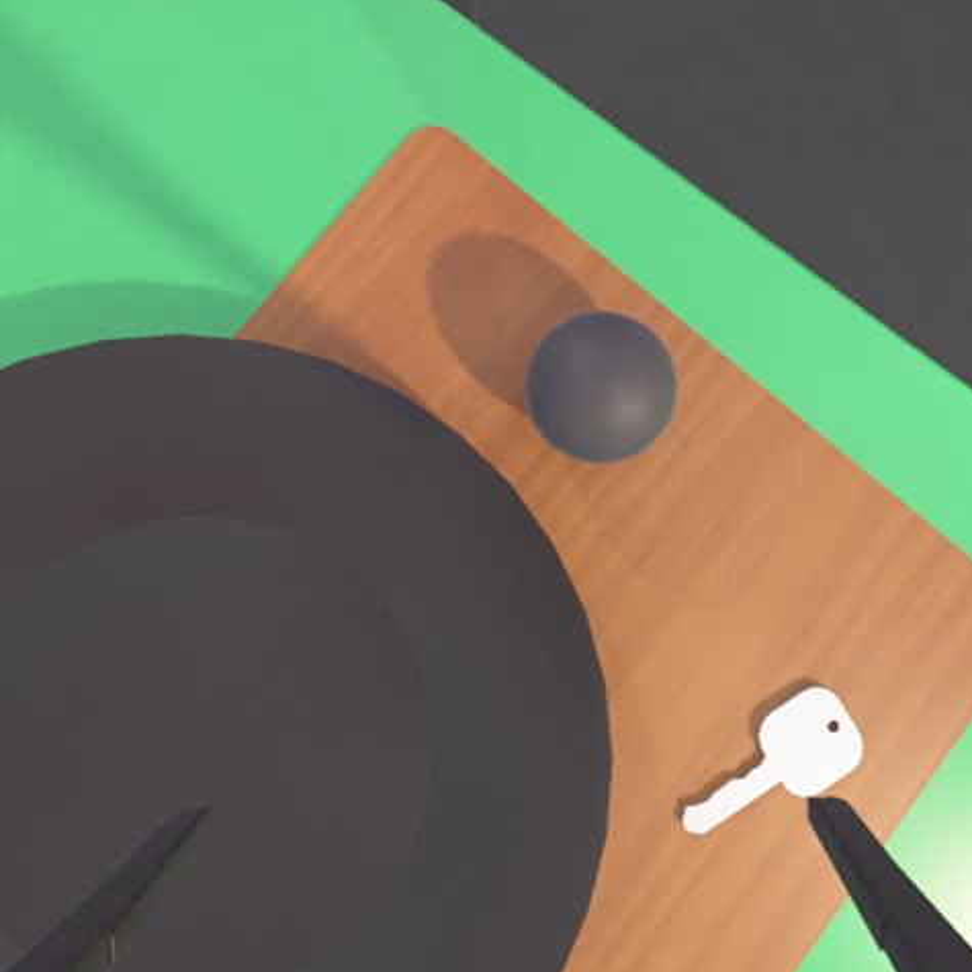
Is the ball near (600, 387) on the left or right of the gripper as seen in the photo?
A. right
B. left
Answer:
A. right
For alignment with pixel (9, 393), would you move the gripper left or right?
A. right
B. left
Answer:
B. left
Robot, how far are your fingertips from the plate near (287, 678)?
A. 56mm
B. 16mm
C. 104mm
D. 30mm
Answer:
C. 104mm
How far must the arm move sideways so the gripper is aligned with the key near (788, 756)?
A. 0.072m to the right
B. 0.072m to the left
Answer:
A. 0.072m to the right
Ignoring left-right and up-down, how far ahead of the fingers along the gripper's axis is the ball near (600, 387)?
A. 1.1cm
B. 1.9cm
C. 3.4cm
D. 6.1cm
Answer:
D. 6.1cm
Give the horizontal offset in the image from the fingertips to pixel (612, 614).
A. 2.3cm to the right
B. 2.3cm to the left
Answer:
A. 2.3cm to the right
